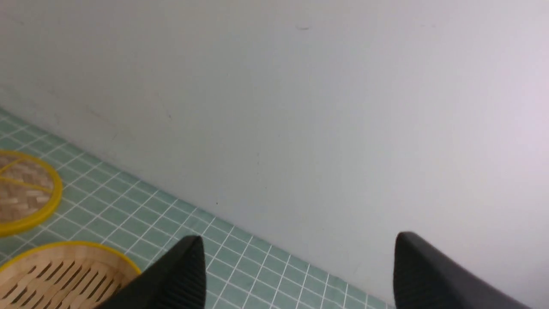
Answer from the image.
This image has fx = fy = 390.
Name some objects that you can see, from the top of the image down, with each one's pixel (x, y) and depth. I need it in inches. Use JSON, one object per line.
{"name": "round bamboo basket", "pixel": [31, 189], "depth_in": 29.5}
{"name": "round bamboo basket", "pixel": [65, 275], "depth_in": 25.1}

